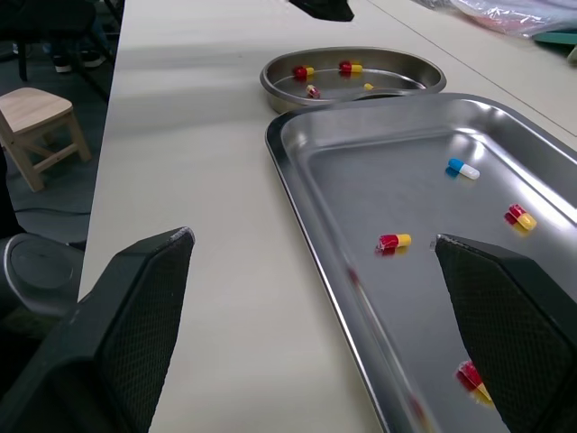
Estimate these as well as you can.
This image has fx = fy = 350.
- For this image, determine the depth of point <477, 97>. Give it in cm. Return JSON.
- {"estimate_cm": 30.2}
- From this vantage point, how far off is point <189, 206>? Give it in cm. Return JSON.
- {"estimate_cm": 23.5}
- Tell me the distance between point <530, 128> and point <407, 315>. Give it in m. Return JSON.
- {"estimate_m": 0.207}
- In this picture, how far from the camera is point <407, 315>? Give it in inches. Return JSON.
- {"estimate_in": 7.0}
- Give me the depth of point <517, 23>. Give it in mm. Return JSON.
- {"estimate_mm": 493}
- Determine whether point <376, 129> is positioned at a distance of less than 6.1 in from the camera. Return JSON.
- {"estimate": false}
